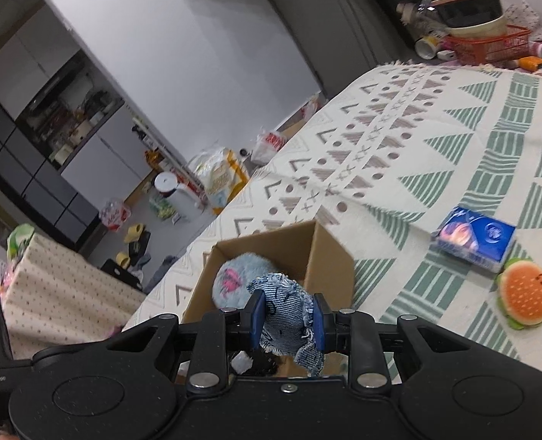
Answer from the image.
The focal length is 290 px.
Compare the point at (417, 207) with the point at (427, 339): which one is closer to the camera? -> the point at (427, 339)
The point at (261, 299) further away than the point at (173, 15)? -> nope
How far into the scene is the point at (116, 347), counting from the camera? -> 7.0cm
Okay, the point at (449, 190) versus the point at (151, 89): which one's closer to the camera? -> the point at (449, 190)
